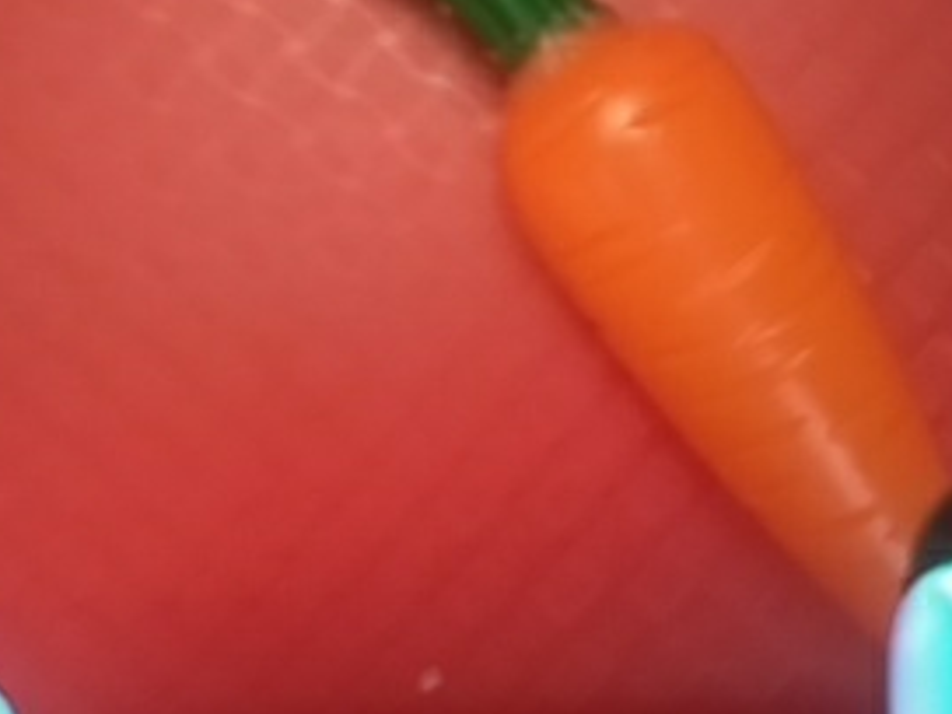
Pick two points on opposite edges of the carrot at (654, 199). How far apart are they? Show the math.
Real size ~ 3.2 cm
Opposite edges: (551, 277), (766, 116)
Size in pixels = sqrt((766 - 551)**2 + (277 - 116)**2) = 269 px
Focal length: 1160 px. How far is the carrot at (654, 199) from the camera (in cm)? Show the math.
Distance = focal length * real size / size in pixels = 1160 * 3.2 / 269 = 13.8 cm
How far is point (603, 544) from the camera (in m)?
0.147
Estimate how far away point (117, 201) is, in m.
0.149
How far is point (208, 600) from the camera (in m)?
0.150
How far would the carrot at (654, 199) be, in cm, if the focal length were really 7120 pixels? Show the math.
Distance = focal length * real size / size in pixels = 7120 * 3.2 / 269 = 84.7 cm
